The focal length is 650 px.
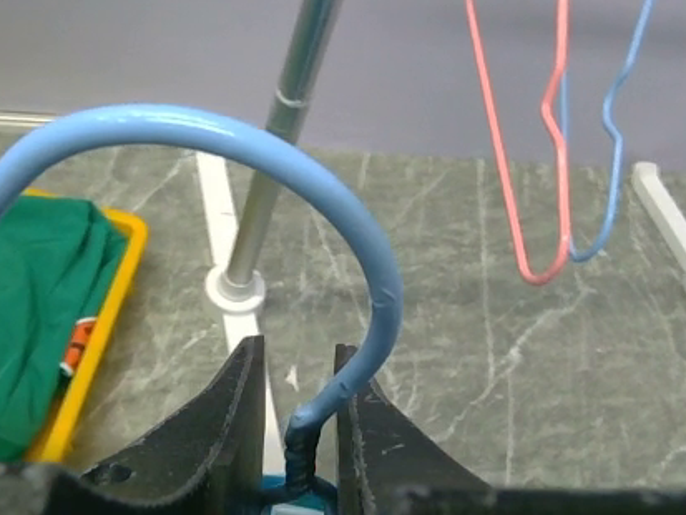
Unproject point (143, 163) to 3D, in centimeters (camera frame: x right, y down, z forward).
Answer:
(-21.0, -9.9, 68.6)

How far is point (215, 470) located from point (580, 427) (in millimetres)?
624

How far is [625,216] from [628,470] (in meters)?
0.344

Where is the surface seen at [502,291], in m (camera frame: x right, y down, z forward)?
(0.173, 0.037, 0.707)

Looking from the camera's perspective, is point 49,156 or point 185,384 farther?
point 185,384

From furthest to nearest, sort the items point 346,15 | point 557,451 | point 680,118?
point 680,118, point 346,15, point 557,451

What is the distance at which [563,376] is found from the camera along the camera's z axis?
0.661m

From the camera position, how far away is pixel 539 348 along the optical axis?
674mm

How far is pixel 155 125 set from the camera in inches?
3.34

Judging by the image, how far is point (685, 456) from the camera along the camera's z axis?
2.105 feet

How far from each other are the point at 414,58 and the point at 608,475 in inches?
18.22

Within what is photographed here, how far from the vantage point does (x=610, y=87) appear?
2.529 ft

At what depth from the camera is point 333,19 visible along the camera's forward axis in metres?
0.374

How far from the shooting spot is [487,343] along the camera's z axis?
0.662m

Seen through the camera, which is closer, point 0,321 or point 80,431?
point 0,321

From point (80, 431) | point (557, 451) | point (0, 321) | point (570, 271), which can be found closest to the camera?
point (0, 321)

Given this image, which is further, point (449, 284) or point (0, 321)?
point (449, 284)

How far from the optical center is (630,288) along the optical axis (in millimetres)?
758

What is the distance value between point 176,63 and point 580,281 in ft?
1.644

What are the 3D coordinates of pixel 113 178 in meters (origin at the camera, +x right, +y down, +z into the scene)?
(-0.235, -0.081, 0.665)

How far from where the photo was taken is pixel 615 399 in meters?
0.661

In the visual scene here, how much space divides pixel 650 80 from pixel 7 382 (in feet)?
2.429

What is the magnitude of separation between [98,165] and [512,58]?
0.456 m
